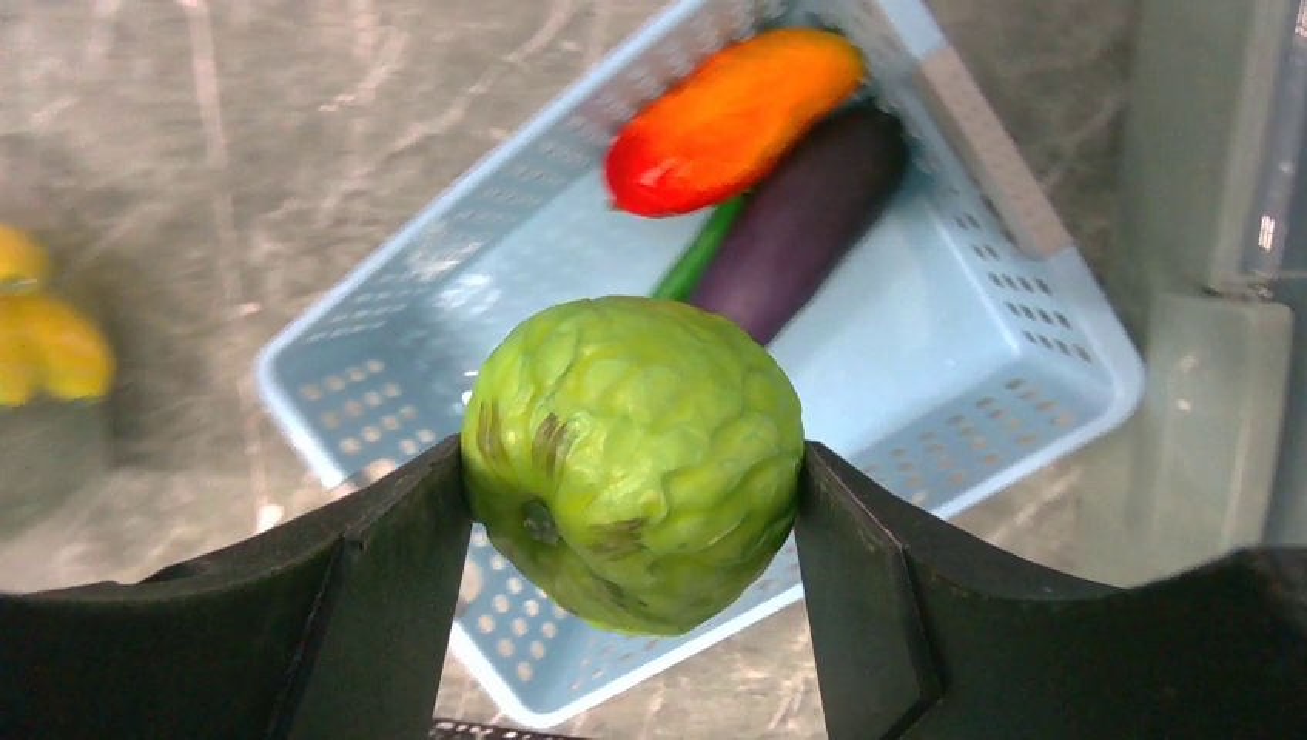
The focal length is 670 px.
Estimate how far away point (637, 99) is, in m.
0.276
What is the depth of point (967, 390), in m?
0.316
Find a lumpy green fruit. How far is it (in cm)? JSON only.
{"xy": [632, 424], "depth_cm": 11.4}
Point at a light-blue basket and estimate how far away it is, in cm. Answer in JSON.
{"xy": [954, 353], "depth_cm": 31.7}
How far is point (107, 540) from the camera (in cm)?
42.8
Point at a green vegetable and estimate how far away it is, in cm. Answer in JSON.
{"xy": [678, 284], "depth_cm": 31.8}
